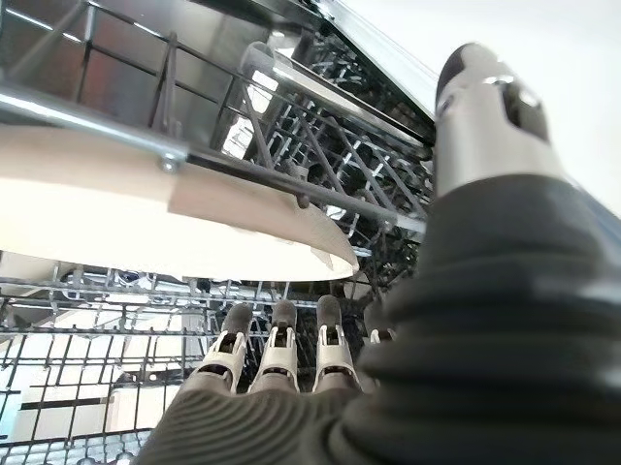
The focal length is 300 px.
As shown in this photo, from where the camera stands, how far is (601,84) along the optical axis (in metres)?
0.121

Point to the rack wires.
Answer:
(321,195)
